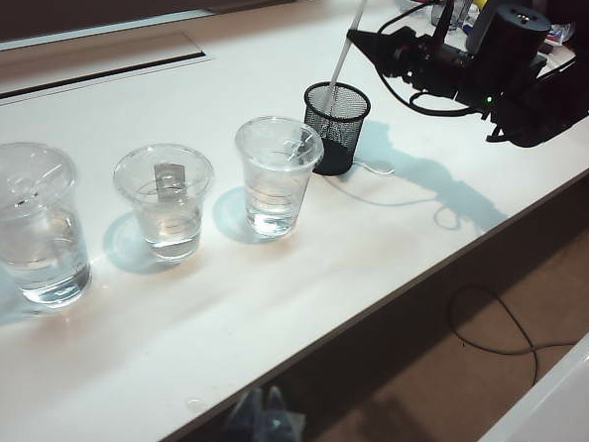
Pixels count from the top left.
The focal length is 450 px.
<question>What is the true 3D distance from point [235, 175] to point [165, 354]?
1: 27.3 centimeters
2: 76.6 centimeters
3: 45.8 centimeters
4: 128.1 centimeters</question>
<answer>1</answer>
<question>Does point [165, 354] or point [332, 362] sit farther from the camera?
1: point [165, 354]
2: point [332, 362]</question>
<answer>2</answer>
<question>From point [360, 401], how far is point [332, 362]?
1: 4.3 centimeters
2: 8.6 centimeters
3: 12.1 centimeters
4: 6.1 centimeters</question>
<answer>3</answer>
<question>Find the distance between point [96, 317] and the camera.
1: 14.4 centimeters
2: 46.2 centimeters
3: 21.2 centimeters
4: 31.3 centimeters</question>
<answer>2</answer>
